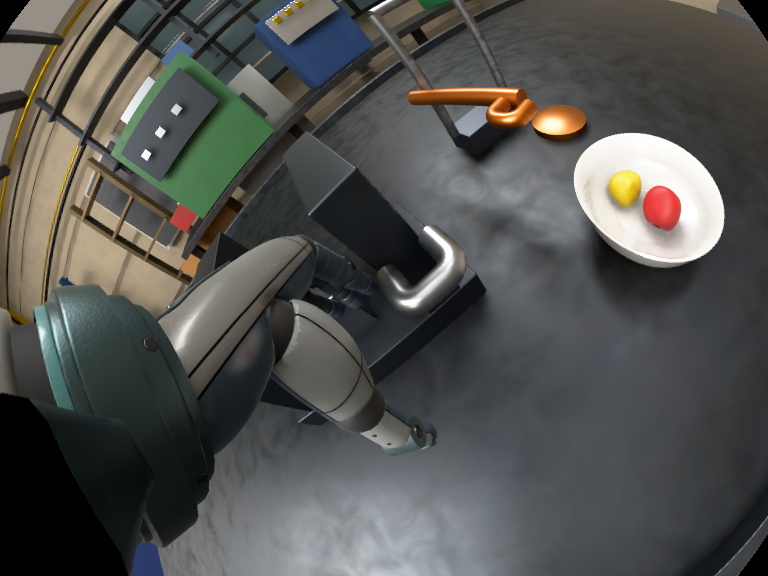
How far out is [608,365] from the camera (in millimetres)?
177

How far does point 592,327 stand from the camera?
0.655ft

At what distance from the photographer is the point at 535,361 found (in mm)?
221

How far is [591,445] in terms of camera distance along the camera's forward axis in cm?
15.6

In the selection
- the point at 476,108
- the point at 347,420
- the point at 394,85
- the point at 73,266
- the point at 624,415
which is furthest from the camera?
the point at 73,266

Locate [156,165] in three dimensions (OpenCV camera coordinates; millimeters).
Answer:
(-1531, -824, 1271)

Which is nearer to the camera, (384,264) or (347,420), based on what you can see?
(347,420)

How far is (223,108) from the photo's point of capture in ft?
4.36

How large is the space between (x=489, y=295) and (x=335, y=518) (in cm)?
32.4

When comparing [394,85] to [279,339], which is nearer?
[279,339]

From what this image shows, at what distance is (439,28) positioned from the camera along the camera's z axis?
7.511 ft

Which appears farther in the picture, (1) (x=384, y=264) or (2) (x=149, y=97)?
(2) (x=149, y=97)

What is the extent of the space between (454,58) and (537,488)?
1011mm

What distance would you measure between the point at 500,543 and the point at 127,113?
243.2cm

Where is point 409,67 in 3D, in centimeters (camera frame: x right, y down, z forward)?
(3.3, -28.8, 27.7)

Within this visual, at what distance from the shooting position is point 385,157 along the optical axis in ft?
1.76

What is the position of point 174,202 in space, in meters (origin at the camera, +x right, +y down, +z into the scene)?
(-2.310, -0.943, 2.316)

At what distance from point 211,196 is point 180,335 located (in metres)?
2.13

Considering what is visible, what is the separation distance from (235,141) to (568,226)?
6.532ft

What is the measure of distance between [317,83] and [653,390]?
87.55 inches

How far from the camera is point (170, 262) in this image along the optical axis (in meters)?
2.83

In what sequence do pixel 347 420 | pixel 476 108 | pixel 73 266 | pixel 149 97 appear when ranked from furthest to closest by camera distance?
pixel 73 266, pixel 149 97, pixel 476 108, pixel 347 420

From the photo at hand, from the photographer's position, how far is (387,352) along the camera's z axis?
10.81 inches
